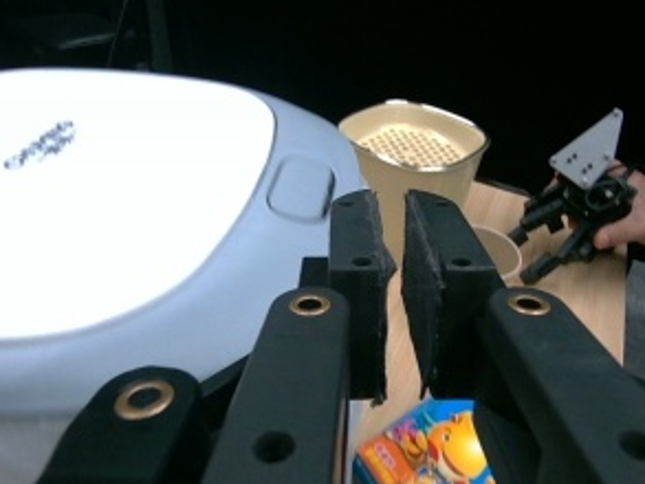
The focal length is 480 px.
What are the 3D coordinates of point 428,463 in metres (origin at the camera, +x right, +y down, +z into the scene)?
(0.070, 0.146, 0.309)

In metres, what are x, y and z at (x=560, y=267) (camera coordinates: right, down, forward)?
(0.274, 0.029, 0.530)

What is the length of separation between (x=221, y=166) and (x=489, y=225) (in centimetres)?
48.8

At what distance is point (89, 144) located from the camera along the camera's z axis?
181mm

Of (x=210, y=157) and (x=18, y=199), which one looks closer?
(x=18, y=199)

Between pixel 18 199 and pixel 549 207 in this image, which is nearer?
pixel 18 199

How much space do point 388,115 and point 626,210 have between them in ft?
0.891

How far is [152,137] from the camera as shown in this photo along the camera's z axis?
7.40 inches

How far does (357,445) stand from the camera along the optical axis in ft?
1.167

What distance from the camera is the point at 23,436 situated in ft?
0.372

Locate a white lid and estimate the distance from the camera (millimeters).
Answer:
[78,201], 156 millimeters

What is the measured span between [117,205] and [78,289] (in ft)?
0.117

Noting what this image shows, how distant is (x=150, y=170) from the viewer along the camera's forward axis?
17.1 cm

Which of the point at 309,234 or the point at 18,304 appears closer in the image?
the point at 18,304

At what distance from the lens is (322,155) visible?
19.6 centimetres

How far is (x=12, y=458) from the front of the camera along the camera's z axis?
113mm

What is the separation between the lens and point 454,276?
79 mm

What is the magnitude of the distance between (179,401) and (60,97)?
0.193 meters
